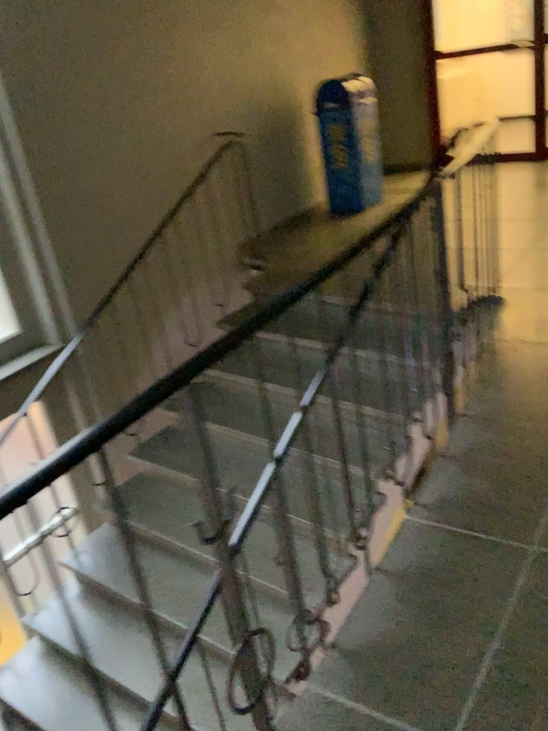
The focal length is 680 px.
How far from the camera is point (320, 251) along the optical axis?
485cm

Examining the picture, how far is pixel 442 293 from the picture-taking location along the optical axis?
9.24 feet

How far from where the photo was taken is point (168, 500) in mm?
3898

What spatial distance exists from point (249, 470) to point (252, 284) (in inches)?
64.3

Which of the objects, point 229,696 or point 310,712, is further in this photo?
point 229,696

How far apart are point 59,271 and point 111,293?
410 millimetres

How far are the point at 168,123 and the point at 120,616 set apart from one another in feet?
10.3

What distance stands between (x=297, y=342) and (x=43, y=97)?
6.52 ft

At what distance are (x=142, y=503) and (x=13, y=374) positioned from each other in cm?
106

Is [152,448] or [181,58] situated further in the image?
[181,58]

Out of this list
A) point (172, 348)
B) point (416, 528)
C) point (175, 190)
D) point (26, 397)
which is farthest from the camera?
point (175, 190)

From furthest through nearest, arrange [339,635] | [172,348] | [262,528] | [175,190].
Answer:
1. [175,190]
2. [172,348]
3. [262,528]
4. [339,635]

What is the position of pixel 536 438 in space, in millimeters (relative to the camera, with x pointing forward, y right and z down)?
(2455, 932, 260)

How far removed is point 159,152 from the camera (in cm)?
457

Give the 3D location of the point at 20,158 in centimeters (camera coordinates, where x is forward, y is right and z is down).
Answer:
(370, -140, -114)

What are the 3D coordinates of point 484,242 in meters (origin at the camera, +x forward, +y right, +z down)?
(4.50, 1.39, -0.81)

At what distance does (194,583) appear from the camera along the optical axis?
3380 millimetres

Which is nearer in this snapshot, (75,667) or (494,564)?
(494,564)

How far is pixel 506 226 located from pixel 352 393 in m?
1.92

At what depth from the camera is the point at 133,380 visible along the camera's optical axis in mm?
4293

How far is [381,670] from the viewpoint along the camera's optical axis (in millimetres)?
1671

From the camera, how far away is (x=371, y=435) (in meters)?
3.44

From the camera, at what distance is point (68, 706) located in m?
3.35
